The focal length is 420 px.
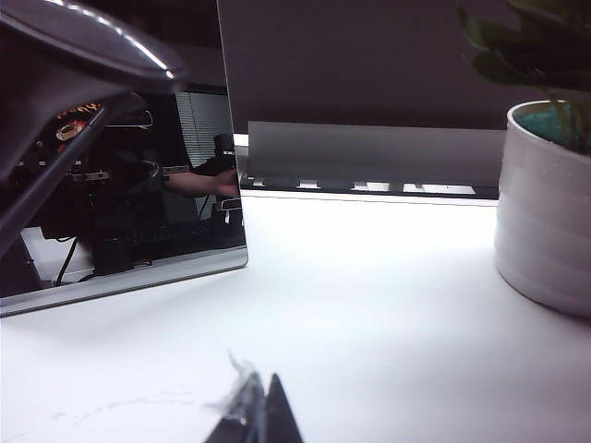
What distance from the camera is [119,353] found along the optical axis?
28.8 centimetres

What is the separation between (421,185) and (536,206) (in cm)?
27.6

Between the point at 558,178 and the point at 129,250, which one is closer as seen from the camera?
the point at 558,178

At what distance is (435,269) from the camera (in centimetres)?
37.9

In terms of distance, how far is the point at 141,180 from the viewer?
1.063 feet

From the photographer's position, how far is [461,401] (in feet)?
0.861

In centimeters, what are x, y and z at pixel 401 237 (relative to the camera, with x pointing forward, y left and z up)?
(42.4, -9.9, -1.5)

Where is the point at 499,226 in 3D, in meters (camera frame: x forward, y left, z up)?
(0.360, -0.167, -0.003)

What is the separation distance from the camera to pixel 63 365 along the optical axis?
0.915ft

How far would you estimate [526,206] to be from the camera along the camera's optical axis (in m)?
0.313

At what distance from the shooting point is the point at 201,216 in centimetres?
35.1

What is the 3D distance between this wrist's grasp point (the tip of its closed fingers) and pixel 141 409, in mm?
195

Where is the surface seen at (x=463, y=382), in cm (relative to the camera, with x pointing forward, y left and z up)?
(27.4, -10.4, -10.4)

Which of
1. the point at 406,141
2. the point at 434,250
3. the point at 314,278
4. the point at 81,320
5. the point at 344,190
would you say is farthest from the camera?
the point at 406,141

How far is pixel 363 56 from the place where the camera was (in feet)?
1.791

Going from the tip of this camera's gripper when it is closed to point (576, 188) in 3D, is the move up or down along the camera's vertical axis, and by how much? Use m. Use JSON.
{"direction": "up", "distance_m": 0.060}

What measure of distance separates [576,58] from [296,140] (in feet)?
1.293

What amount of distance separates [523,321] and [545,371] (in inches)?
1.87

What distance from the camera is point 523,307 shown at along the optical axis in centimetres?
33.8

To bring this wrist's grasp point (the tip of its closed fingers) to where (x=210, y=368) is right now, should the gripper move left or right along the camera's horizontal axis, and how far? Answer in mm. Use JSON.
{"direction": "left", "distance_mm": 53}

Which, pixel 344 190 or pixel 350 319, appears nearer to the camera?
pixel 350 319

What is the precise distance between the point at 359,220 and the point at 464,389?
0.713 ft

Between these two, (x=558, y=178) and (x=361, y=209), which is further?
(x=361, y=209)

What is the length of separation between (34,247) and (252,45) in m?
0.367

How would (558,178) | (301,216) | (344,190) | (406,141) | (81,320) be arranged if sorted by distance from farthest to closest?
(406,141), (344,190), (301,216), (81,320), (558,178)

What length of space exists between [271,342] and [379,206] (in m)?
0.236

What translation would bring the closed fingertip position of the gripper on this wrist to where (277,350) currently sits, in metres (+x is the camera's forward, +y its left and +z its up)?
(0.199, 0.009, -0.052)
